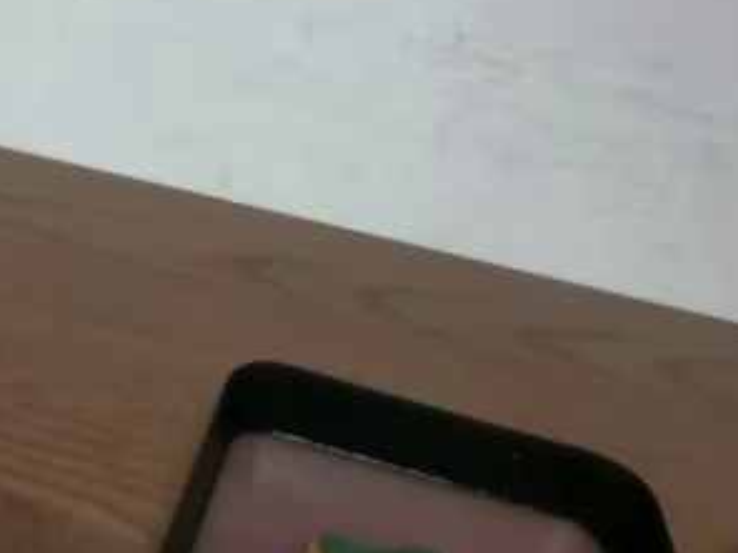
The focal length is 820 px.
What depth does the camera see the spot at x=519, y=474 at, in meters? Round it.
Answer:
0.37
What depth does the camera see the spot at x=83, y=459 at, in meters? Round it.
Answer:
0.33
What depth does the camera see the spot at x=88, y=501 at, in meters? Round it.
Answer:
0.31
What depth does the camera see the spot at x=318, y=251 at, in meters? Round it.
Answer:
0.58
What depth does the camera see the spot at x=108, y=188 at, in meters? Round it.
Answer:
0.58
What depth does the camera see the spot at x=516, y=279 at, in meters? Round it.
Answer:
0.63
